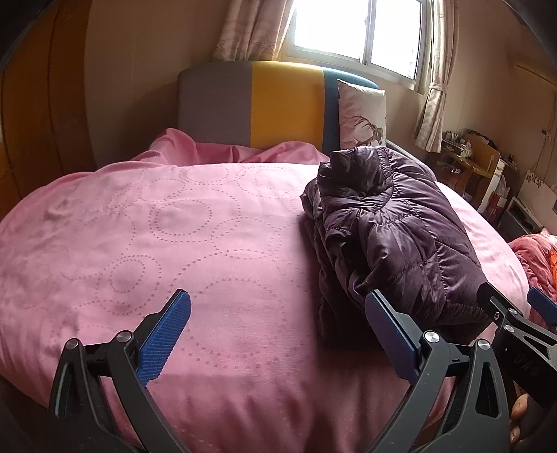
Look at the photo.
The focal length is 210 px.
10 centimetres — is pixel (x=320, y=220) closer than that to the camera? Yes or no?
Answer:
no
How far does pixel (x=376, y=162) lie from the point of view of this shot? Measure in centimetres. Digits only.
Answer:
25
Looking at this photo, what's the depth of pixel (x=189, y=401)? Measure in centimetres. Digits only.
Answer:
13
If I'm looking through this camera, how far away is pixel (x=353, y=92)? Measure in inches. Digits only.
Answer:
34
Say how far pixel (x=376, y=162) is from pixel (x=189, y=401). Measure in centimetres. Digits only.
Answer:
33
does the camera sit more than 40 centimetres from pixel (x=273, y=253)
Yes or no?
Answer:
no
